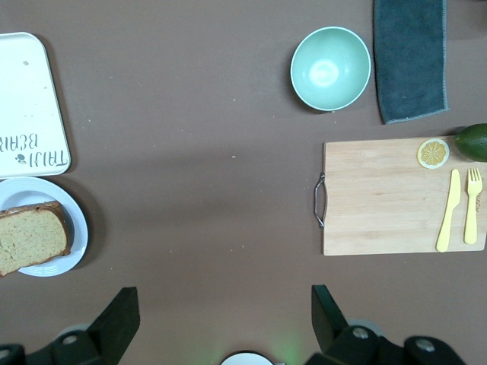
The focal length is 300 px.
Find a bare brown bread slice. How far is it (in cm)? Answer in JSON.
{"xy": [34, 237], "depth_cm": 56.7}
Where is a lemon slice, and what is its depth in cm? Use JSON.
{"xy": [434, 152], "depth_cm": 55.6}
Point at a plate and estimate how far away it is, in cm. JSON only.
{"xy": [19, 192], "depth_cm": 59.0}
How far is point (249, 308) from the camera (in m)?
0.665
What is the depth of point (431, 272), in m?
0.627
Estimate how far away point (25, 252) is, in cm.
56.8
